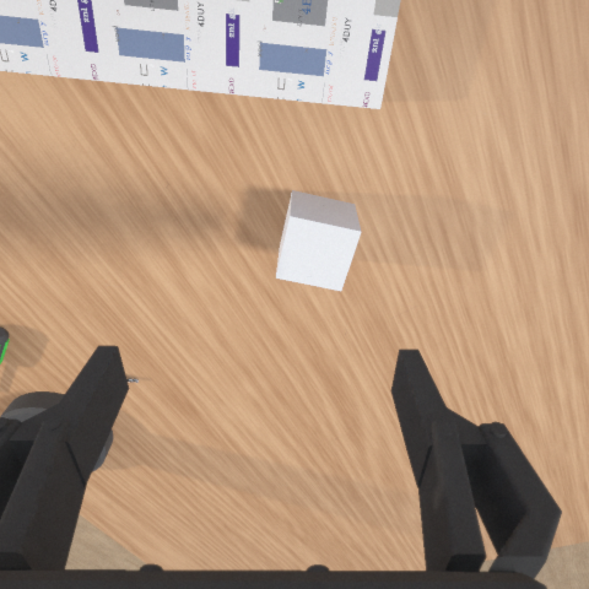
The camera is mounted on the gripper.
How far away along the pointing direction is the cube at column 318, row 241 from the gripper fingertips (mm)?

84

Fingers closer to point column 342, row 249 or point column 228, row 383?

point column 342, row 249

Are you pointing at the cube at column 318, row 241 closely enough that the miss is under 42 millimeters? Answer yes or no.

Yes.

